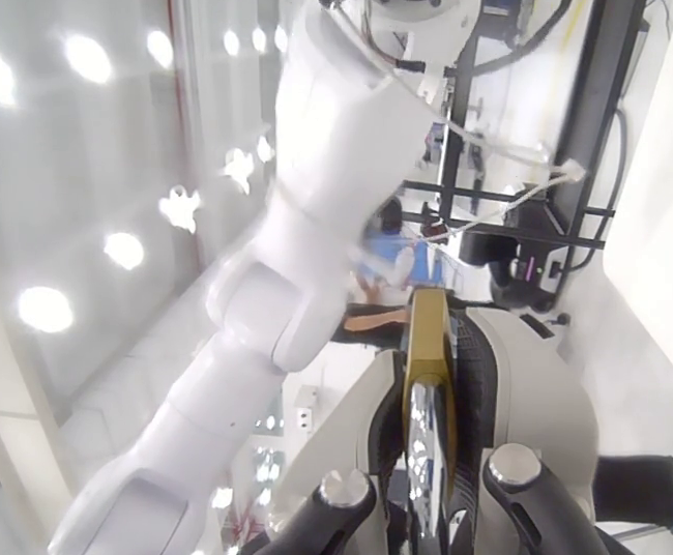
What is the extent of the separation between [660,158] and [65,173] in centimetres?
444.2

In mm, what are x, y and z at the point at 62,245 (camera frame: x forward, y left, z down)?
(4171, 2013, -208)

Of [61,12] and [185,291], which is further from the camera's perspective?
[185,291]

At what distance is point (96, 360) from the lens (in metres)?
4.509

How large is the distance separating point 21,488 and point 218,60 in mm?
4174

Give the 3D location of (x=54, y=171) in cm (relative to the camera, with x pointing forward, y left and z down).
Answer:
(410.1, 199.8, -73.2)

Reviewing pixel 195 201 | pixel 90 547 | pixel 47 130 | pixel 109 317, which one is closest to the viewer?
pixel 90 547

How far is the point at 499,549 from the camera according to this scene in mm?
78

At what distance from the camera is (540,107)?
3.751 metres

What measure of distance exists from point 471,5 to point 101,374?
4860mm

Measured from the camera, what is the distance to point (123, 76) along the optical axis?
469.9 cm

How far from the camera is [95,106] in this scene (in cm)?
445.9

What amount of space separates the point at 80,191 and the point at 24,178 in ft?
1.562

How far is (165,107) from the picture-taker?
16.981 feet

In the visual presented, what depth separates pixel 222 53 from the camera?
218.91 inches

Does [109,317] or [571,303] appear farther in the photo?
[109,317]

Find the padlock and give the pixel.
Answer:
(425, 330)

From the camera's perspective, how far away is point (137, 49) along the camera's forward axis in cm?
483.7
